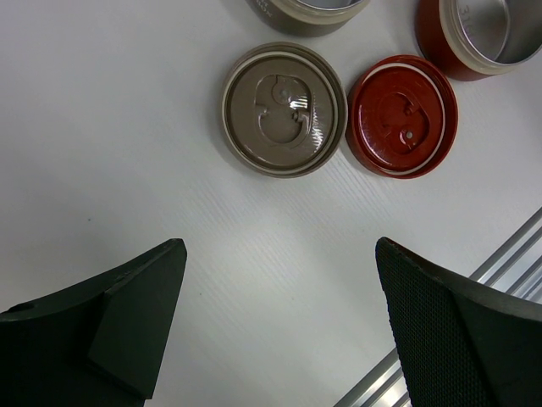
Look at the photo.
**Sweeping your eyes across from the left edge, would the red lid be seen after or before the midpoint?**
after

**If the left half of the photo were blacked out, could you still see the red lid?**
yes

